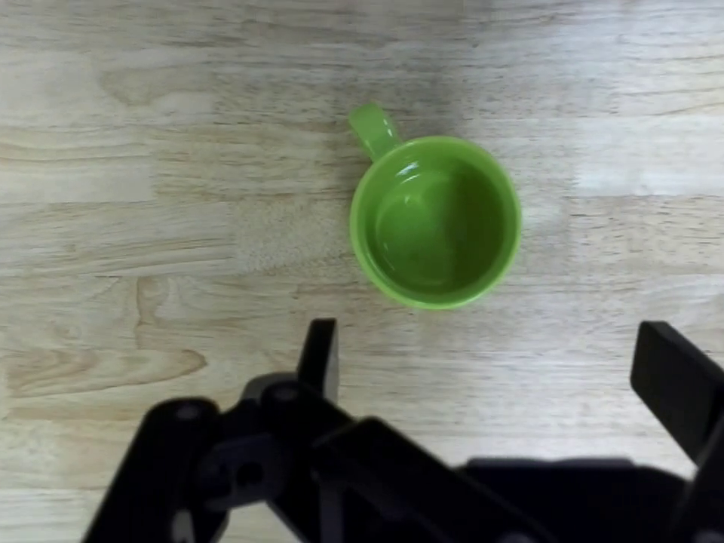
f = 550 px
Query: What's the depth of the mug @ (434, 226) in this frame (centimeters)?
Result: About 33.9cm
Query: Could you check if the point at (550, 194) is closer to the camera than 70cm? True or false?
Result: True
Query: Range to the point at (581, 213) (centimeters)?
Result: About 35.5cm
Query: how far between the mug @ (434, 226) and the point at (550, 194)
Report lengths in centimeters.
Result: About 8.3cm
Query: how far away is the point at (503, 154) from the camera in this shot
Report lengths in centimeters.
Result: About 35.7cm
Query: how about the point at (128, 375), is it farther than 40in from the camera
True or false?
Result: False
